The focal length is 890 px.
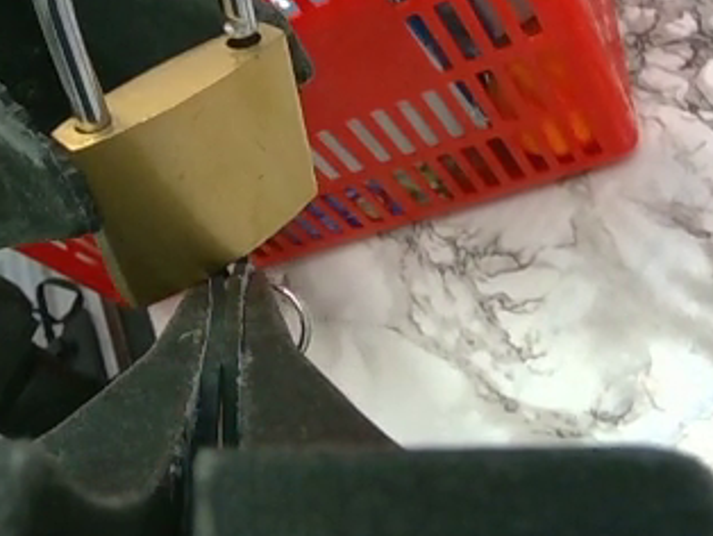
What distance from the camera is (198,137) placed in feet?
0.403

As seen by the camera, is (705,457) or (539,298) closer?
(705,457)

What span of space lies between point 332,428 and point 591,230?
1.377 feet

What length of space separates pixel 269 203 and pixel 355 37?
0.287m

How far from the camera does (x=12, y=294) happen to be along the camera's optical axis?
0.550 metres

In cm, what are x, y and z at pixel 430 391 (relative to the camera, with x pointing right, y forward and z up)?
(3.8, 48.4, -6.4)

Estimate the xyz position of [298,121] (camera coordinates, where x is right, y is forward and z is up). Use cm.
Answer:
(-0.9, 13.5, 2.3)

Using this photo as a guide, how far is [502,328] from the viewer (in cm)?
48.1

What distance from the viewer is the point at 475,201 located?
523 mm

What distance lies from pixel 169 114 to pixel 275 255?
0.464 metres

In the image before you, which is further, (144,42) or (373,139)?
(373,139)

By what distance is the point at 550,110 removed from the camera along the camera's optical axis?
1.486 ft

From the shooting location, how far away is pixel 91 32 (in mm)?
165

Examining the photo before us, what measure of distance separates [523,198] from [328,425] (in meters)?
0.449

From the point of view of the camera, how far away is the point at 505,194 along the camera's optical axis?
51.5cm

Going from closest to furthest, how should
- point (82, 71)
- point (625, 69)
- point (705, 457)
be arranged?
point (82, 71), point (705, 457), point (625, 69)

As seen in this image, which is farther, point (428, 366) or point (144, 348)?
point (144, 348)

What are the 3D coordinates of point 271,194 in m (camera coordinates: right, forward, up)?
(-0.013, 0.135, 0.011)

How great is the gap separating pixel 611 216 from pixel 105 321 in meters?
0.378

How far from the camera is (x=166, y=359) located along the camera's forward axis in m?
0.102

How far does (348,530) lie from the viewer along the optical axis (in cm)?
3.3

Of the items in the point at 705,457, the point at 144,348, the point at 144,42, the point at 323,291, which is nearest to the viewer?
the point at 144,42

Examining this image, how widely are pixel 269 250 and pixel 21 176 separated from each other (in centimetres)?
45.9
